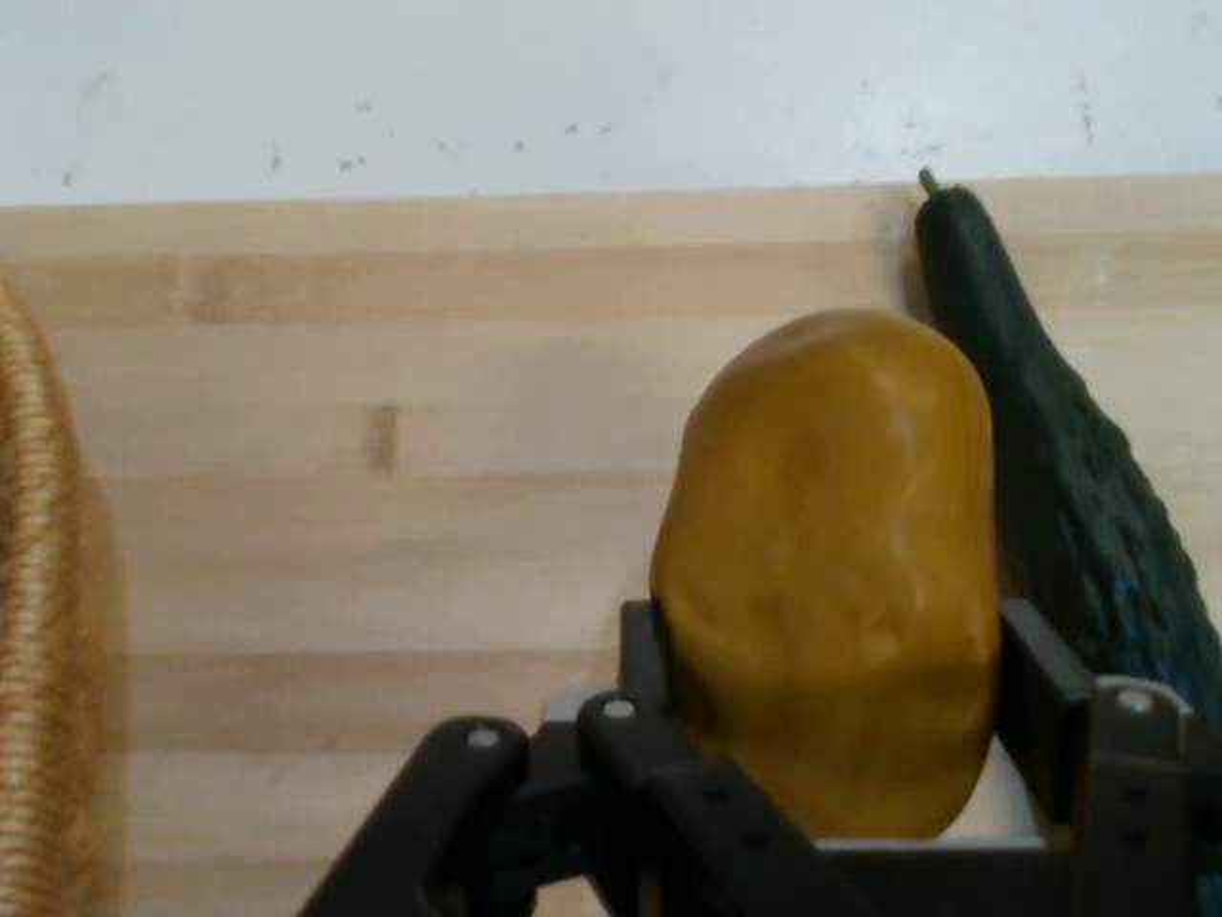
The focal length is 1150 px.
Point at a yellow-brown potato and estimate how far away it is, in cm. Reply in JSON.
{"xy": [825, 574], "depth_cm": 16.0}
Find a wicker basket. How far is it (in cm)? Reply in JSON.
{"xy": [52, 705], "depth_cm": 21.0}
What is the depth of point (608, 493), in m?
0.301
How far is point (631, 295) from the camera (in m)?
0.327
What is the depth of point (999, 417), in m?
0.280
